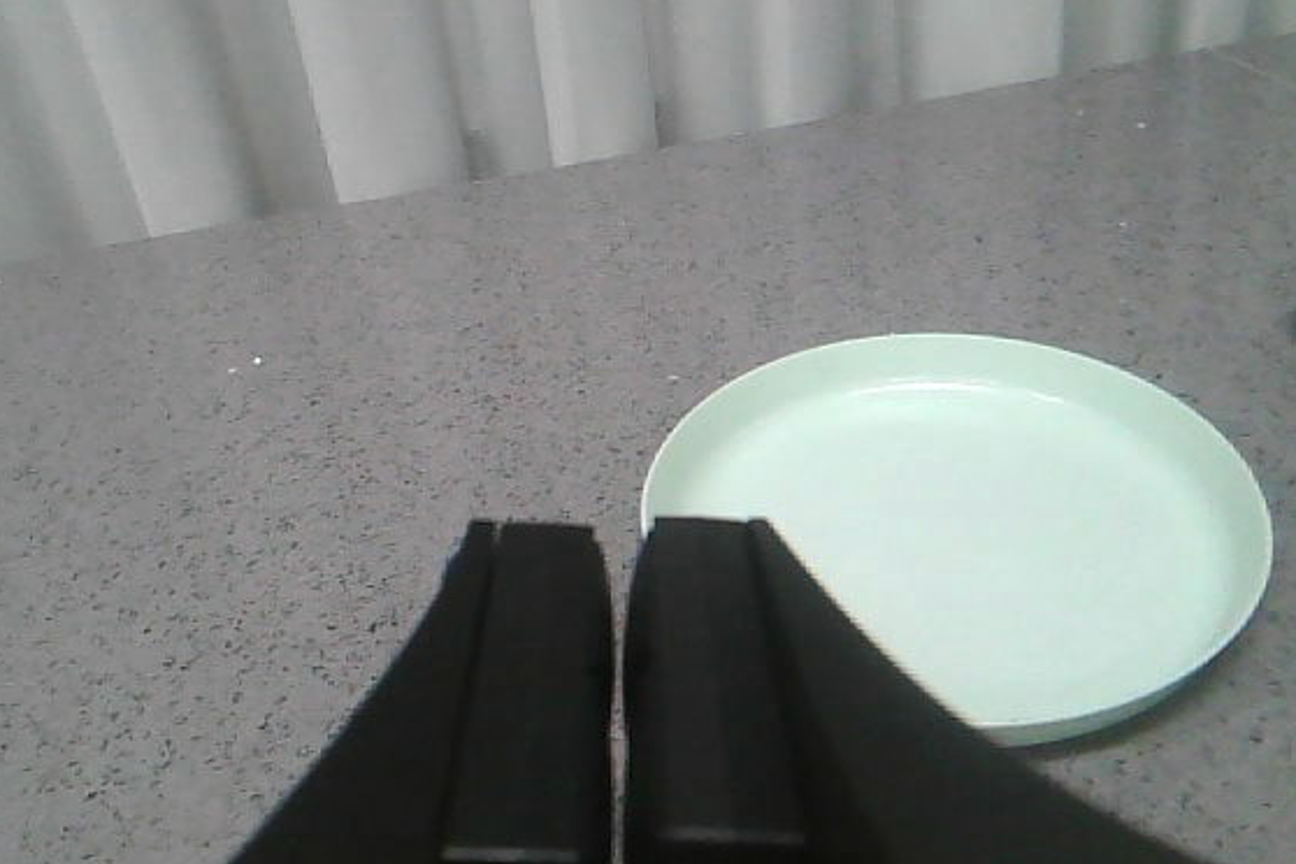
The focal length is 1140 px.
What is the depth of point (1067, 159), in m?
0.598
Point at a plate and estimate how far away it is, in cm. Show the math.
Position in the image: (1023, 516)
Opposite edges: (754, 369), (1220, 649)
Apparent span = sqrt((1220 - 754)^2 + (649 - 369)^2) = 544 px
Physical span ≈ 17.9 cm
Distance from the camera = focal length * physical span / apparent span = 1140 * 17.9 / 544 = 37.5 cm
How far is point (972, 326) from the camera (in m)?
0.472
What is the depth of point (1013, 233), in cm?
53.6
